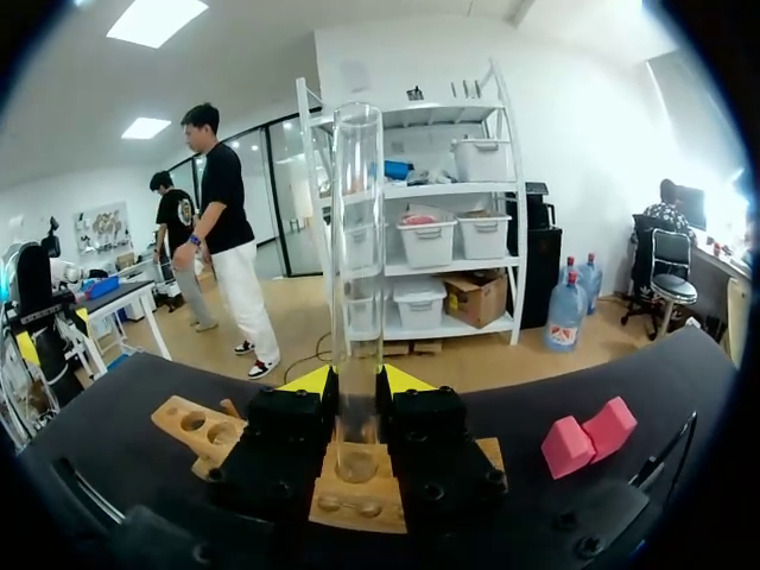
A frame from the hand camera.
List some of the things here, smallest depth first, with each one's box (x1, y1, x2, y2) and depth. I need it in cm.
white plastic storage bin: [344, 224, 376, 270], 8.8 cm
white plastic storage bin: [347, 289, 390, 334], 8.9 cm
white plastic storage bin: [454, 139, 517, 183], 110.0 cm
blue water jug: [544, 270, 588, 352], 110.5 cm
white plastic storage bin: [457, 215, 511, 260], 119.8 cm
white plastic storage bin: [397, 220, 457, 268], 122.2 cm
cardboard box: [442, 270, 508, 328], 132.0 cm
white metal shelving unit: [296, 61, 527, 344], 134.2 cm
white plastic storage bin: [393, 277, 446, 330], 139.7 cm

